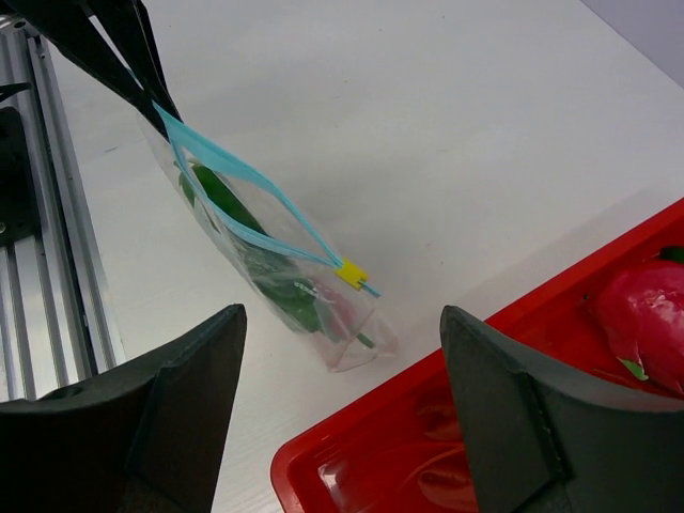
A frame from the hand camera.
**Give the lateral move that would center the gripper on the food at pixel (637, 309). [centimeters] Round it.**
22 centimeters right

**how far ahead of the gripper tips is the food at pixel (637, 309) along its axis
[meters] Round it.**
0.09 meters

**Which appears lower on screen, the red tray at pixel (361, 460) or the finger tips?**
the red tray at pixel (361, 460)

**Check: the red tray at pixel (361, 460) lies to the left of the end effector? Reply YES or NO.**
NO

